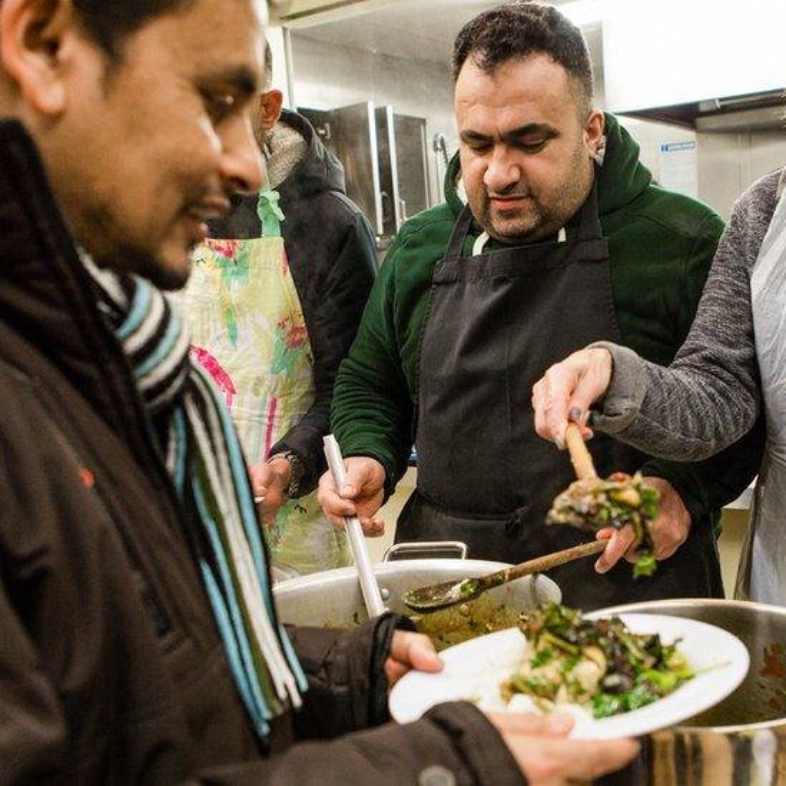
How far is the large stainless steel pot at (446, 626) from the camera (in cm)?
122.2
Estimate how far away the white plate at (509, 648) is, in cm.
84.7
